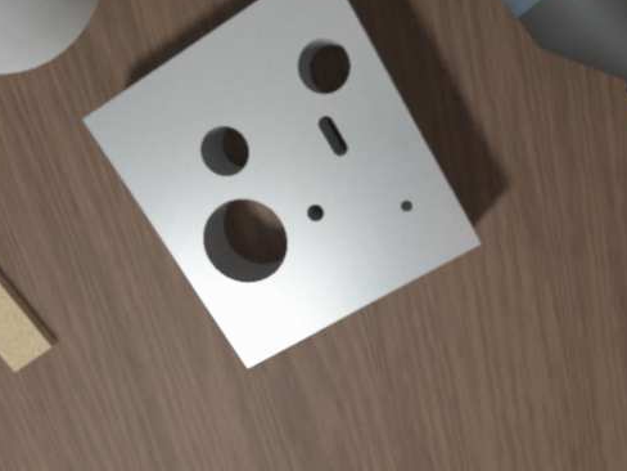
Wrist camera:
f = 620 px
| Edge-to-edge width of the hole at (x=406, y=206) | 0.6 cm |
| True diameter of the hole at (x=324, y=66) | 2.4 cm |
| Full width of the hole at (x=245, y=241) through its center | 4.3 cm |
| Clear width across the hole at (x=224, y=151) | 2.4 cm |
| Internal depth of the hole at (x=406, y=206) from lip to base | 1.0 cm |
